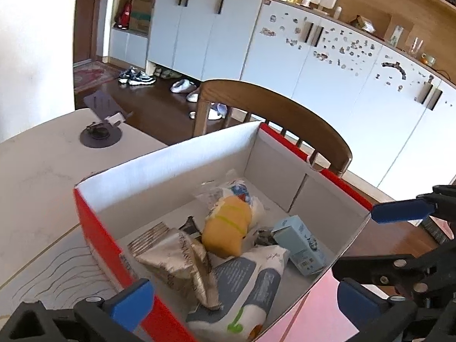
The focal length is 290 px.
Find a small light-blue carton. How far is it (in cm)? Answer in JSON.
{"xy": [299, 245], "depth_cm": 34.2}
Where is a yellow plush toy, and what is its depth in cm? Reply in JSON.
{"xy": [228, 226], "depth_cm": 30.7}
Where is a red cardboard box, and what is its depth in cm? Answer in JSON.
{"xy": [111, 241], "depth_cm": 21.0}
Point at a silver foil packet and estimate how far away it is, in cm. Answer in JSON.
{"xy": [176, 260], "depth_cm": 25.8}
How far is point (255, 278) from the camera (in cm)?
26.8
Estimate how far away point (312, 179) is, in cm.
38.1
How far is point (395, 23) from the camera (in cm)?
135.2
